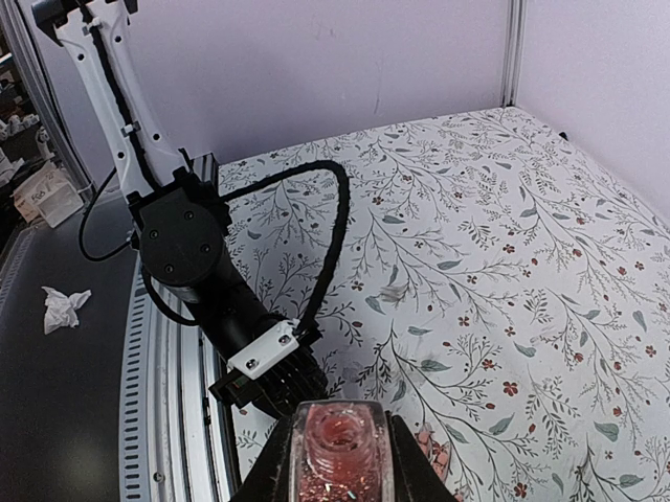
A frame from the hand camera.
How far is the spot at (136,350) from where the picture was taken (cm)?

approximately 38.7 centimetres

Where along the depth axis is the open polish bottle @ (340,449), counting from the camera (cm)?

approximately 6.6 centimetres

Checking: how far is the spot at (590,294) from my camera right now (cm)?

approximately 36.9 centimetres

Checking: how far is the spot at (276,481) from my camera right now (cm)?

approximately 6.1 centimetres

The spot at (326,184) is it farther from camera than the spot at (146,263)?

yes

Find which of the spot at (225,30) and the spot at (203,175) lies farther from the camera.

the spot at (203,175)

